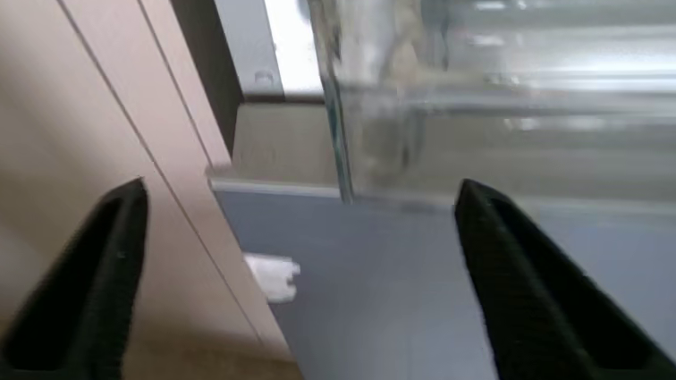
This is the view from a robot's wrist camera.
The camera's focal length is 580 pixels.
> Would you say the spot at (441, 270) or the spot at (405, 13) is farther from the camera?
The spot at (441, 270)
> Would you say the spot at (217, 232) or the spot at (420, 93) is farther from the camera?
The spot at (217, 232)
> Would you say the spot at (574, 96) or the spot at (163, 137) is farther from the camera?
The spot at (163, 137)
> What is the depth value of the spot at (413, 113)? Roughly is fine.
35 centimetres
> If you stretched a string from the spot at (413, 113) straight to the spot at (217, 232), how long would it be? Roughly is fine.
26 centimetres
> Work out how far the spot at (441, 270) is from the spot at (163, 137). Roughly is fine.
22 centimetres
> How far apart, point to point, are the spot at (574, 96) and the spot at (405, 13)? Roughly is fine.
10 centimetres
